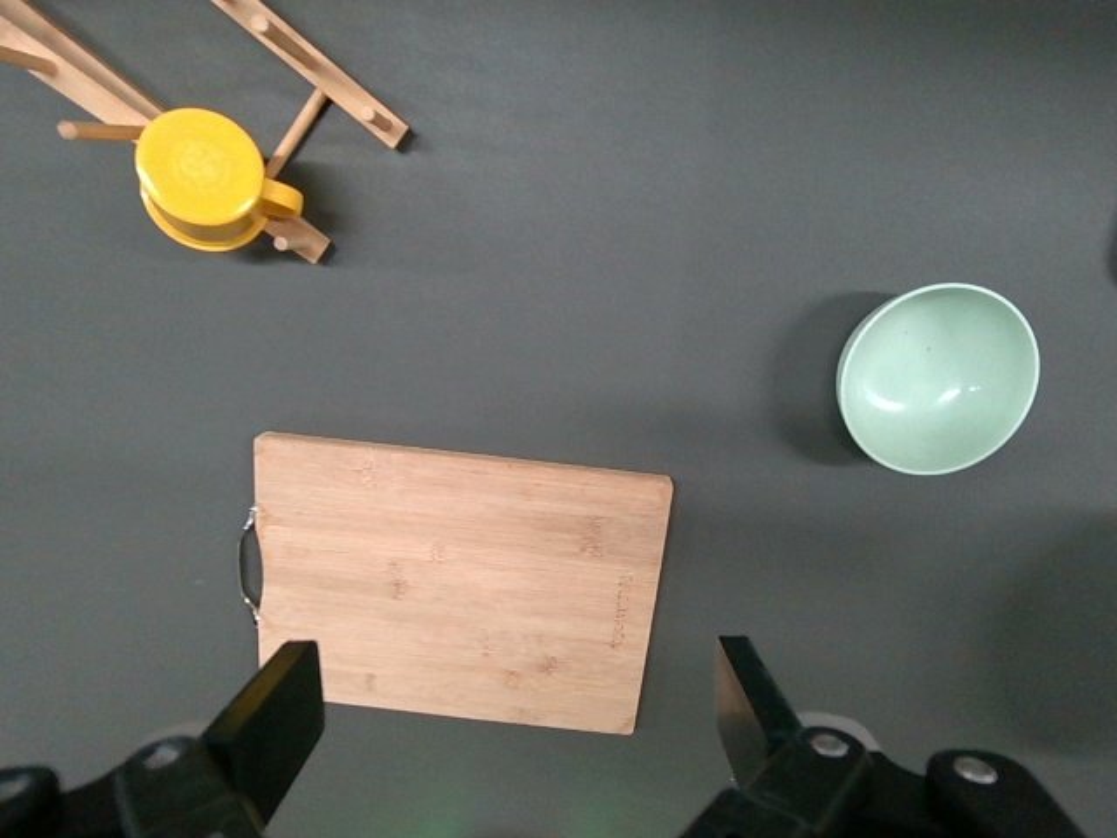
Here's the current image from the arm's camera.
Question: Say the depth of the cutting board located at (472,585).
Answer: 22 inches

Question: Can the hand, opened 20 inches, get around the cutting board located at (472,585)? Yes or no?
Answer: yes

